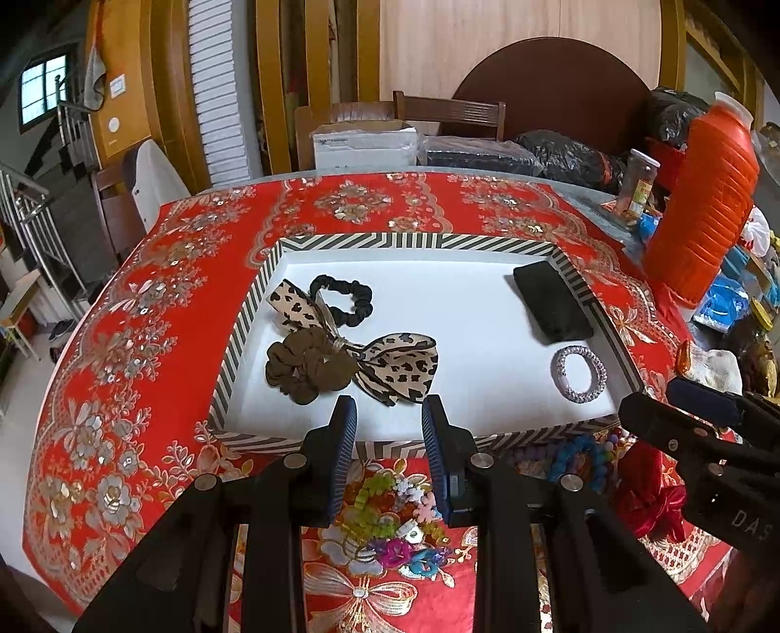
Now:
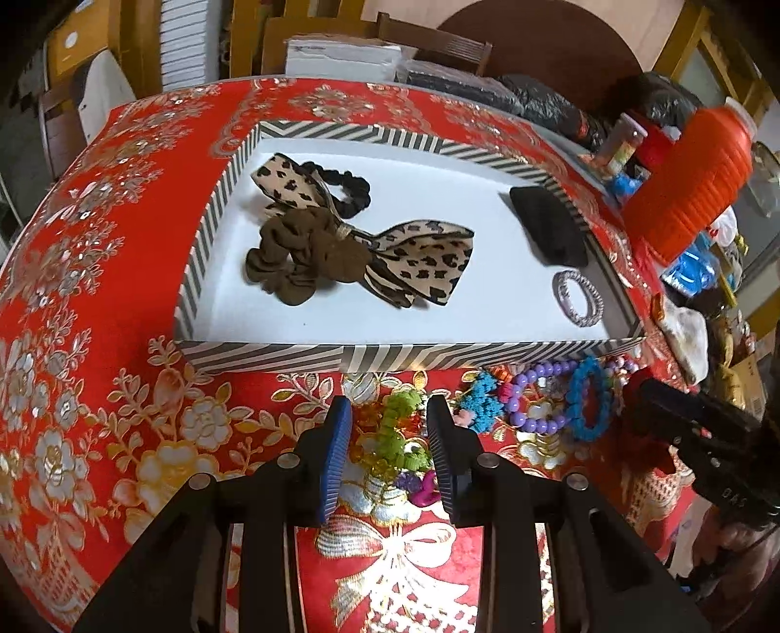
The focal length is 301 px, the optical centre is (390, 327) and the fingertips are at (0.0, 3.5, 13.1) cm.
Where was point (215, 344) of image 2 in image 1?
[241, 433]
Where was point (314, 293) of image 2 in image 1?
[318, 395]
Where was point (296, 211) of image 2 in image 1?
[299, 331]
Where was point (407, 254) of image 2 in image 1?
[387, 362]
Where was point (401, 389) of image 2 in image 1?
[383, 474]
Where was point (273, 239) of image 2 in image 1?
[277, 359]
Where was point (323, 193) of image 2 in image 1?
[322, 312]
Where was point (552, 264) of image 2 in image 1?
[552, 342]
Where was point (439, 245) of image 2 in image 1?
[411, 354]
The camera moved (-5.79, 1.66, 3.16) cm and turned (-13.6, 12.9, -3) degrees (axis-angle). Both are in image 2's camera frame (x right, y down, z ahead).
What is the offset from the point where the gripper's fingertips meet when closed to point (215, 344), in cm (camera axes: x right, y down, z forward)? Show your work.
Same point in image 1: (241, 433)
Lens distortion: too large to triangulate
Depth by eye ≈ 11.1 cm
Right of the camera ≈ -7.4 cm
Down from the camera ≈ 0.7 cm
From the fingertips = (right, down, depth) - fingertips = (-7.4, 0.7, 11.1) - (0.0, 3.5, 13.1) = (-7.4, -2.8, -2.0) cm
Would closing now pinch that exact spot? no
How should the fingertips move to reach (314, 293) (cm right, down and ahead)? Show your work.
Same point in image 1: (318, 395)
Lens distortion: small
With the camera's turn undone = (318, 395) rotated by (13.6, -12.9, 3) degrees = (242, 319)
Disparity in x = 242 - 314 = -72 px
Pixels from centre = 242 - 390 = -148 px
Depth = (focal length * move right - pixels from centre * move ahead) / disparity = (301 * (-5.79) - (-148) * 3.16) / (-72) = (-1742.79 - (-467.68)) / (-72) = -1275.11 / (-72) = 17.7 cm
Right of the camera ≈ -4.6 cm
Down from the camera ≈ -2.0 cm
From the fingertips = (right, down, depth) - fingertips = (-4.6, -2.0, 17.7) - (0.0, 3.5, 13.1) = (-4.6, -5.5, 4.6) cm
Would closing now pinch that exact spot? no
